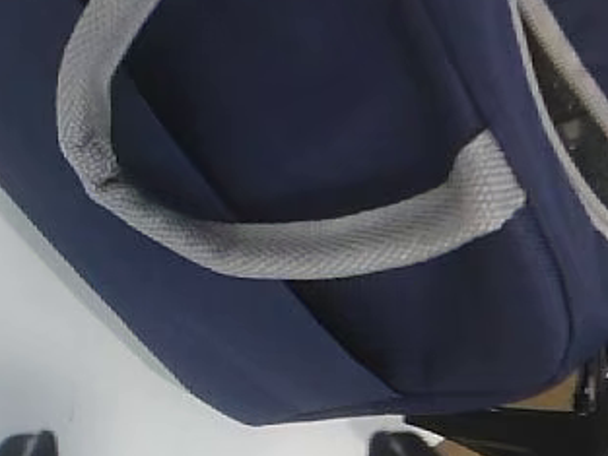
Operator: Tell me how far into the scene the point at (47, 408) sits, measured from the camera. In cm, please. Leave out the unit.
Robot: 37.7
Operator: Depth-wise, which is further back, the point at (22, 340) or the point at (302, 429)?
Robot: point at (302, 429)
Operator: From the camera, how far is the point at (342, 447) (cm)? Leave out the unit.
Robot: 44.2
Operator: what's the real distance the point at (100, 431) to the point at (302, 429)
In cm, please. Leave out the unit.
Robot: 9.5
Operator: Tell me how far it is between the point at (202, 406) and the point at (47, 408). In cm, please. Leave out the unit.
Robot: 6.9
